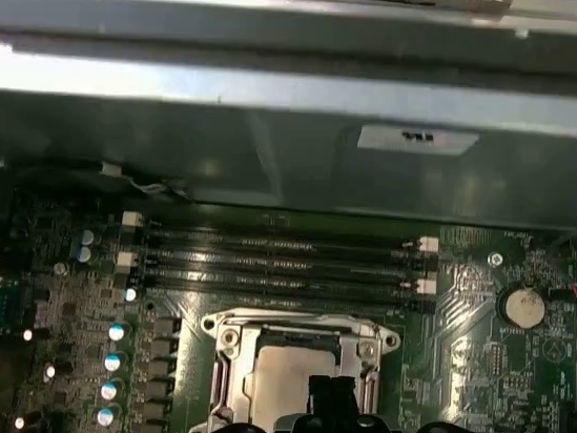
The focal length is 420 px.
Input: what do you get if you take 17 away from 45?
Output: 45 minus 17 is 28.
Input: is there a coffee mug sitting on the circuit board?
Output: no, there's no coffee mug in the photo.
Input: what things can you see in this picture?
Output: there's a green motherboard with a cpu in its socket, memory slots, a coin cell battery, capacitors, a metal case wall with a white label, and part of a black gripper.
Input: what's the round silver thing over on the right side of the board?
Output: a coin cell battery
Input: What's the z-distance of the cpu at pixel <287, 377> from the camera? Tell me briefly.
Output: Estimated at 20.1 centimeters.
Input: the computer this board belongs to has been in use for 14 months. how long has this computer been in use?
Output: it's been in use for 14 months.
